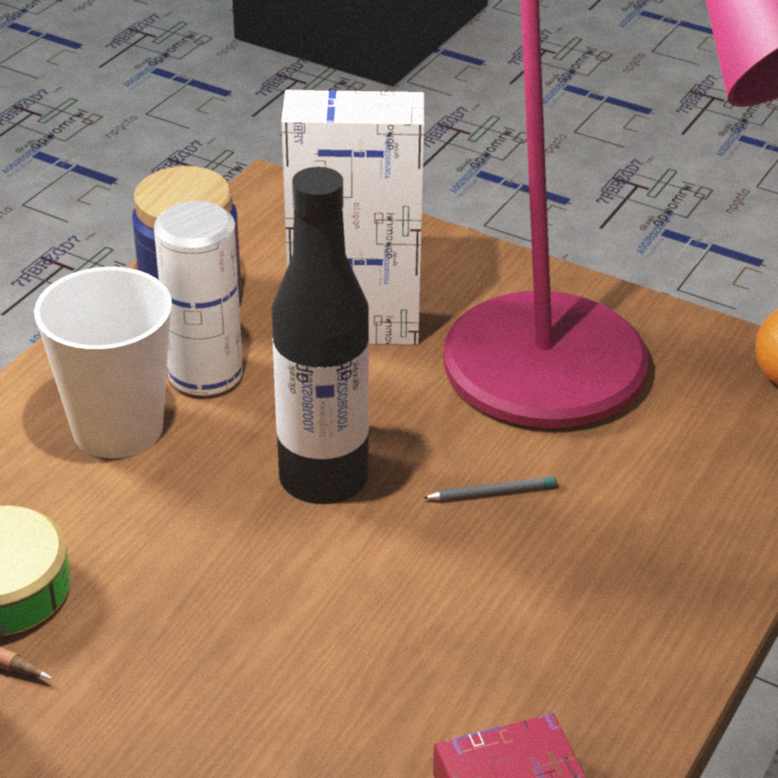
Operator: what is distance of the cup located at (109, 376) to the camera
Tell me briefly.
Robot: 1100 mm or so.
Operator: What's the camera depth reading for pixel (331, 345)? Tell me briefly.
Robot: Looks like 1042 mm.
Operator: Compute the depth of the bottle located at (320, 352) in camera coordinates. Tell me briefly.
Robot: Looks like 1044 mm.
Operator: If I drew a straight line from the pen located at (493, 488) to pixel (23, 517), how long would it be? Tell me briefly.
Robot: About 302 mm apart.
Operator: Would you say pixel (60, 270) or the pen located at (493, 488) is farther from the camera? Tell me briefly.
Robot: Pixel (60, 270).
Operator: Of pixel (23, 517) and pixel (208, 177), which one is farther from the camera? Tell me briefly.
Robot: Pixel (208, 177), it's more distant.
